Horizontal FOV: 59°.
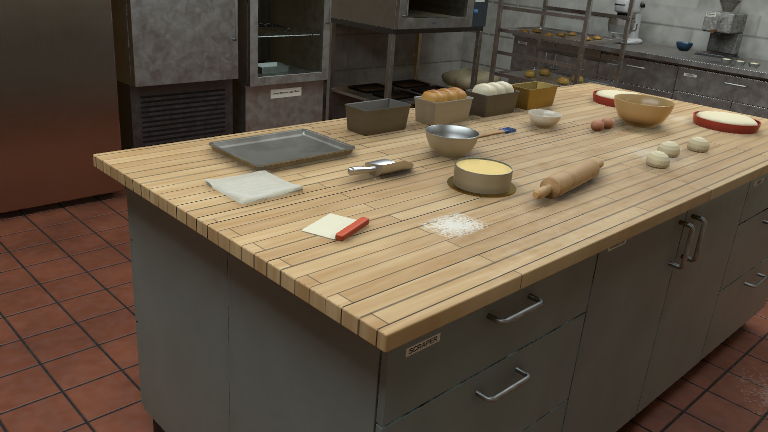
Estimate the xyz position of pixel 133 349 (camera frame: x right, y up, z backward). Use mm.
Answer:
(-935, -498, -2539)

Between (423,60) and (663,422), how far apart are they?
15.683 feet

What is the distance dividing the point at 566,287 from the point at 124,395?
1.544 metres

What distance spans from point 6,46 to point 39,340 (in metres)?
1.581

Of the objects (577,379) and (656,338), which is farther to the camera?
(656,338)

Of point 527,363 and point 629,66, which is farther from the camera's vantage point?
point 629,66

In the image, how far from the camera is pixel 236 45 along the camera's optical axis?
4.218 m

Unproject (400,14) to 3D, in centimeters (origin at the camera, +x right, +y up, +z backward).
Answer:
(12.2, 148.4, -500.8)

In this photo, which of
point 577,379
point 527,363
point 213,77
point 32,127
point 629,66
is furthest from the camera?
point 629,66

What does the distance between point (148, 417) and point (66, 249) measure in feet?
4.653

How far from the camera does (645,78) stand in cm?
488.9

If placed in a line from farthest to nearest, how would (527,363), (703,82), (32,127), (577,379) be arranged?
(703,82) → (32,127) → (577,379) → (527,363)

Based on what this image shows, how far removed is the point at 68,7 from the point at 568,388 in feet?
10.026

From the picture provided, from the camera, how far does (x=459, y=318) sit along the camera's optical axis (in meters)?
1.282

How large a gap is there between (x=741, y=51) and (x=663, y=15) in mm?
670

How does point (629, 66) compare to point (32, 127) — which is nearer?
point (32, 127)

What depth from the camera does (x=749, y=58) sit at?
16.322ft

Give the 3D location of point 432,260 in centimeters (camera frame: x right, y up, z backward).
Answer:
(9.4, -8.7, -132.5)

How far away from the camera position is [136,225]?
5.991ft

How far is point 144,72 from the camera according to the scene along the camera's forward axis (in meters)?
3.863

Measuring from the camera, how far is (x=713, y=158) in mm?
2211

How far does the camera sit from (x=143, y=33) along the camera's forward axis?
3789 mm

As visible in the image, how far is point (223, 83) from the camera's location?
170.08 inches
